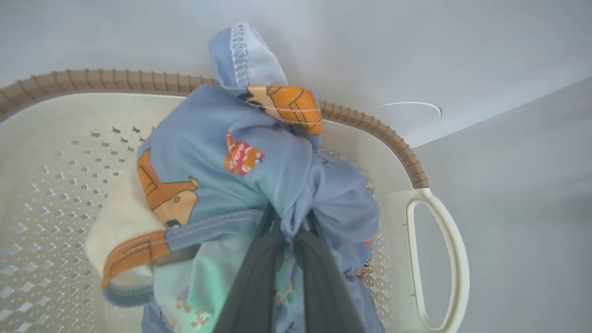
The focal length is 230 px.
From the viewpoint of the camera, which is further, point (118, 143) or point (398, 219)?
point (398, 219)

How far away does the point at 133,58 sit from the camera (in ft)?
0.45

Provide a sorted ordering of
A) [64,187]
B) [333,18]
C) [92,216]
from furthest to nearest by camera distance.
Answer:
[92,216]
[64,187]
[333,18]

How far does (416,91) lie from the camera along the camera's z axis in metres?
0.18

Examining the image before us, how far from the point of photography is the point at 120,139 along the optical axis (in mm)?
147

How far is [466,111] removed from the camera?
0.23 meters

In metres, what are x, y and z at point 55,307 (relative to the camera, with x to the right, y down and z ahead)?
(-0.163, 0.099, 0.148)

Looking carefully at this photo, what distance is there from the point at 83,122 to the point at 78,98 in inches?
0.53

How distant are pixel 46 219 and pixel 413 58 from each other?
0.26 meters

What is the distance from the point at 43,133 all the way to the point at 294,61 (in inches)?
5.65

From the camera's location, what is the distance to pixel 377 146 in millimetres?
178

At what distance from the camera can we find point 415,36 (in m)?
0.12

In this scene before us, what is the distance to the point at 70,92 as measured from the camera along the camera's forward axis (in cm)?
12.0

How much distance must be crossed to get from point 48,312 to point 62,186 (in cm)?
8.5

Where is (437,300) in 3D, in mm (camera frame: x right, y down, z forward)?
(204, 194, 314)

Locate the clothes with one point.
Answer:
[208, 161]

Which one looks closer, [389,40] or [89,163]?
[389,40]

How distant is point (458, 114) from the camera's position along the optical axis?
0.24 metres
